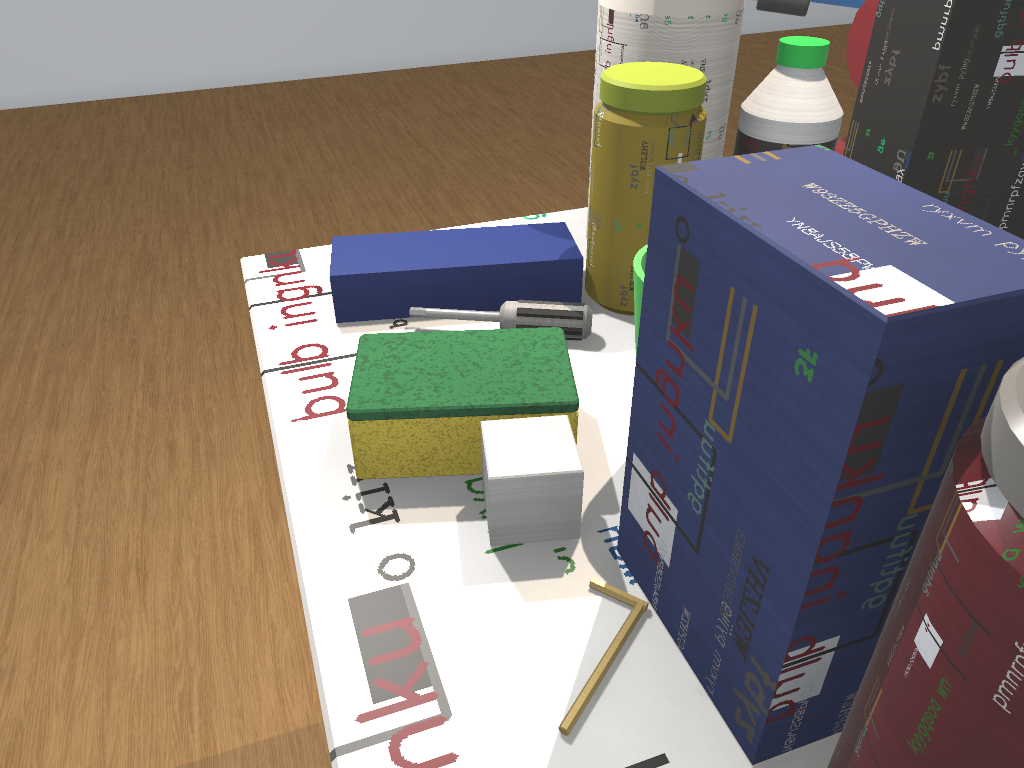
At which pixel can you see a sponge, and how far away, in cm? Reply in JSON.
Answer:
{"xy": [449, 395], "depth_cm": 34.3}

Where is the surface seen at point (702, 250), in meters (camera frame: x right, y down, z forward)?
(0.052, -0.036, 0.215)

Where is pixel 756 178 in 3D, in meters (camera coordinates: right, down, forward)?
(0.068, -0.057, 0.221)

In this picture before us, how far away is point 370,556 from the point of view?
1.047 feet

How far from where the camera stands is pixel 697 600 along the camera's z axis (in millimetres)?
260

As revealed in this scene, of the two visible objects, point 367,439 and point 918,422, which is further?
point 367,439

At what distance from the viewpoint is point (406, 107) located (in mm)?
3189

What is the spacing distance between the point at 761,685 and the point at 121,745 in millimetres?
953

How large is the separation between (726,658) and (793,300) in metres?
0.124

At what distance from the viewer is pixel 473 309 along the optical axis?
482 mm

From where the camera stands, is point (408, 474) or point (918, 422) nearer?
point (918, 422)

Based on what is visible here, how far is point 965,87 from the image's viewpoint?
1.089 ft

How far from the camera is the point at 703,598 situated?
255 millimetres

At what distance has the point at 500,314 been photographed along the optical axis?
0.451m

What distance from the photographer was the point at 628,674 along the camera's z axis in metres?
0.273

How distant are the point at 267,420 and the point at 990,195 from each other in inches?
51.26

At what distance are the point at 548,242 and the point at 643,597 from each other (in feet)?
0.842

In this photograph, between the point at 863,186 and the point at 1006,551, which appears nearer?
the point at 1006,551

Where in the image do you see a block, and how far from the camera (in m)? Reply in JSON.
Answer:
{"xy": [453, 270], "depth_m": 0.466}
